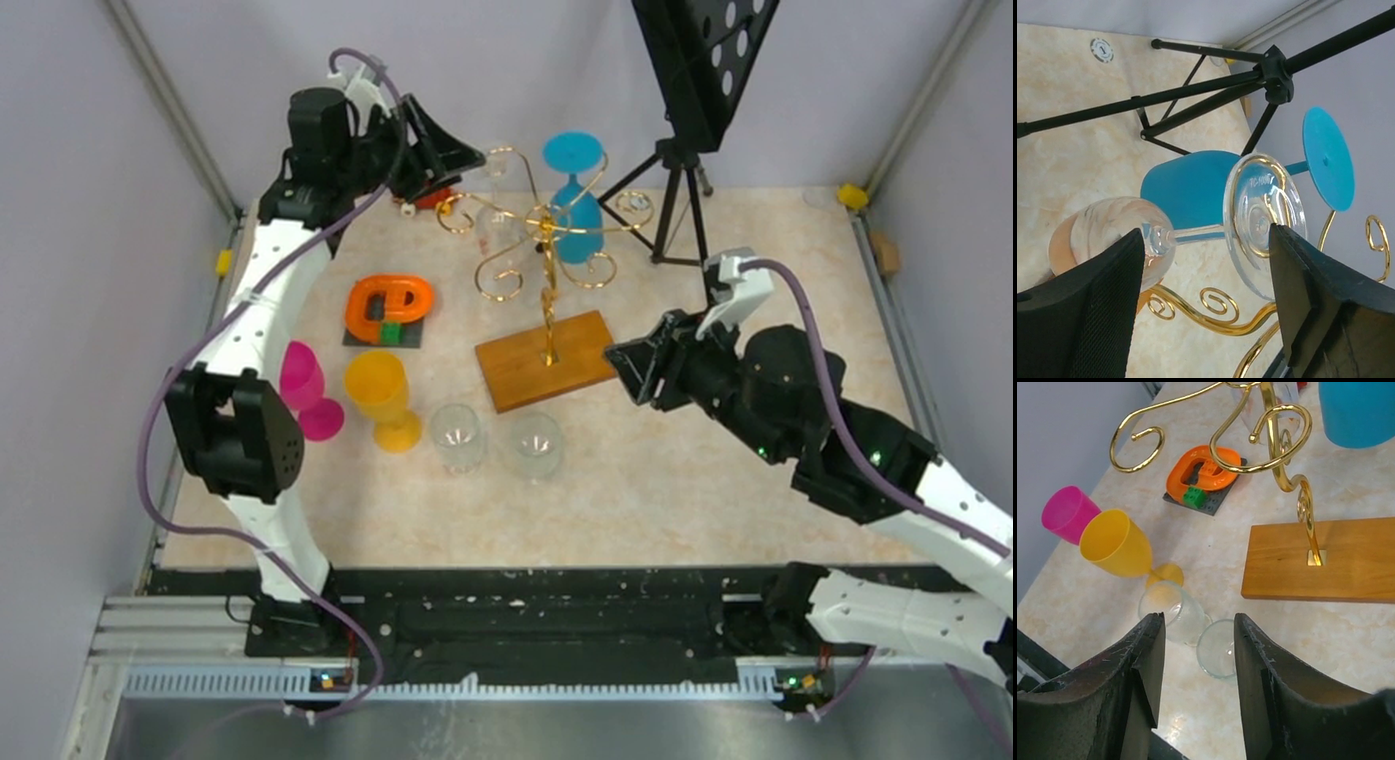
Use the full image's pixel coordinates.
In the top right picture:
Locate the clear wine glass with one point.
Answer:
[1107,236]

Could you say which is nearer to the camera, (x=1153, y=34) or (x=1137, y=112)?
(x=1137, y=112)

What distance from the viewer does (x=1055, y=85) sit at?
472 mm

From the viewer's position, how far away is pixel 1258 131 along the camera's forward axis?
0.461m

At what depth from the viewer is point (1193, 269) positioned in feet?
1.959

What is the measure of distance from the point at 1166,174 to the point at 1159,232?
10.4cm

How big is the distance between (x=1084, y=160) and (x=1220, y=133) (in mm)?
342

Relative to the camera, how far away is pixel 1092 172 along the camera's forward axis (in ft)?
1.600

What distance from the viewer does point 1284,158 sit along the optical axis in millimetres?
892

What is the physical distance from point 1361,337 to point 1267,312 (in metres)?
0.218

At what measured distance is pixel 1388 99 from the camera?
714 mm

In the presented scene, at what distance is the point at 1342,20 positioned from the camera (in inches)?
28.48

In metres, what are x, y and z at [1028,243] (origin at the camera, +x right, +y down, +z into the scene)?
(-0.210, 0.065, 0.403)

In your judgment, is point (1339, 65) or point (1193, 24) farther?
point (1339, 65)

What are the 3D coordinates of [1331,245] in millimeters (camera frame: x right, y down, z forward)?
(324, 146, 877)

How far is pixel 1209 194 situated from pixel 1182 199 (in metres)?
0.027

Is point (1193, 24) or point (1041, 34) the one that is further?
point (1193, 24)

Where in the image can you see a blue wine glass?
(1186,189)

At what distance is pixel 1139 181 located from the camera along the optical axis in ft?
1.799
